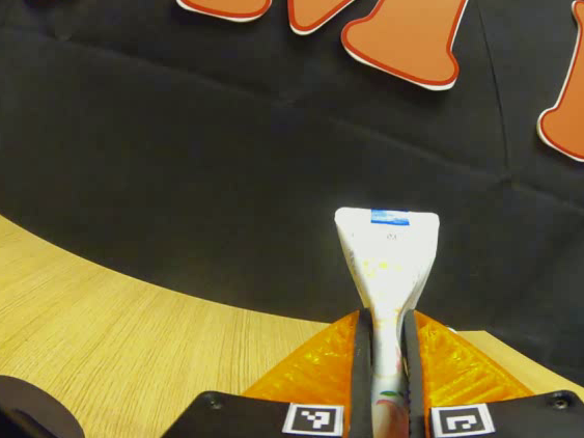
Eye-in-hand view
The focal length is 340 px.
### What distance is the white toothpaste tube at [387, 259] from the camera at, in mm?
135 mm.

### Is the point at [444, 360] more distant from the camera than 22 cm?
No.

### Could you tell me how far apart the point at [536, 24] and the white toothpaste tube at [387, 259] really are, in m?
0.490 m.

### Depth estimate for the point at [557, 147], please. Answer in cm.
36.5 cm.

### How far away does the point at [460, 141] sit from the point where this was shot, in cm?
37.7 cm.

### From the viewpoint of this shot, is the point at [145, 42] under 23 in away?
Yes.

